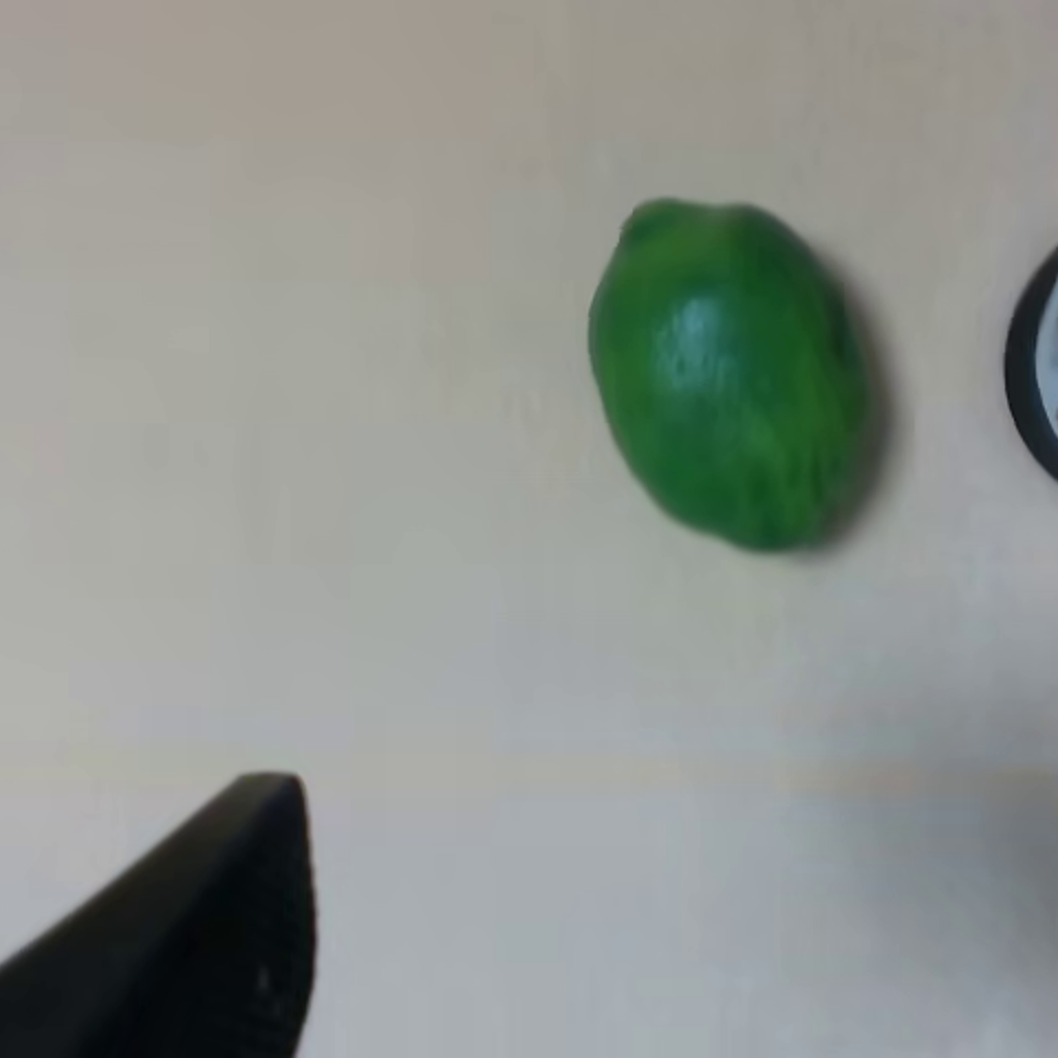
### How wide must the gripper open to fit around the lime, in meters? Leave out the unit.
0.059

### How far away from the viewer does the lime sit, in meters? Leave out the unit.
0.272

